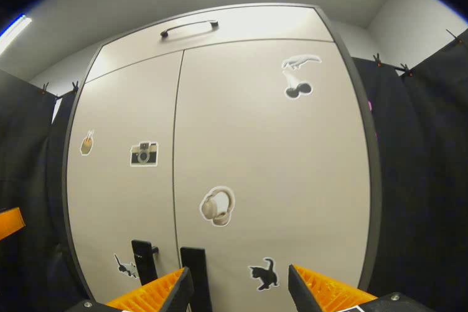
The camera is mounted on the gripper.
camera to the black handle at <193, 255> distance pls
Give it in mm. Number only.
234

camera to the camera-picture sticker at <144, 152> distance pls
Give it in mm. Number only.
276

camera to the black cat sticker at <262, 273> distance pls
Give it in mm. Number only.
238

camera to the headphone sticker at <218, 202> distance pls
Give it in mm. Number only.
255

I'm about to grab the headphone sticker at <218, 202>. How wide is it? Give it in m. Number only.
0.044

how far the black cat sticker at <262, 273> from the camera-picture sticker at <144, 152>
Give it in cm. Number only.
26.2

